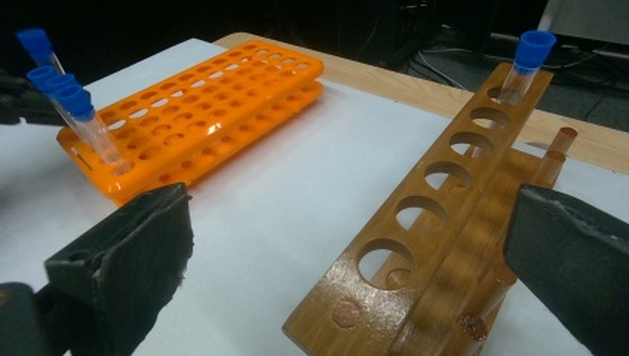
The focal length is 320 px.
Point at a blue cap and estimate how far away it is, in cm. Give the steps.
Location: (70, 95)
Edge pixels: (67, 110), (86, 93)
Size in pixels = sqrt((86 - 67)**2 + (110 - 93)**2) = 25 px
Real size ~ 1.5 cm
Depth = focal length * real size / size in pixels = 320 * 1.5 / 25 = 19.2 cm
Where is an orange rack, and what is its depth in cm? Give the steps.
Location: (184, 123)
Edge pixels: (85, 174), (320, 65)
Size in pixels = sqrt((320 - 85)**2 + (174 - 65)**2) = 259 px
Real size ~ 23.8 cm
Depth = focal length * real size / size in pixels = 320 * 23.8 / 259 = 29.4 cm
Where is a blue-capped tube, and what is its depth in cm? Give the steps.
Location: (537, 40)
Edge pixels: (514, 61), (536, 73)
Size in pixels = sqrt((536 - 514)**2 + (73 - 61)**2) = 25 px
Real size ~ 1.4 cm
Depth = focal length * real size / size in pixels = 320 * 1.4 / 25 = 17.9 cm
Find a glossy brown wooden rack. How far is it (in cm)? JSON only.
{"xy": [355, 306], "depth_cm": 11.9}
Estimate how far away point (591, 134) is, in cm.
32.8
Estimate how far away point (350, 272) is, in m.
0.128
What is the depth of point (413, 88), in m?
0.423
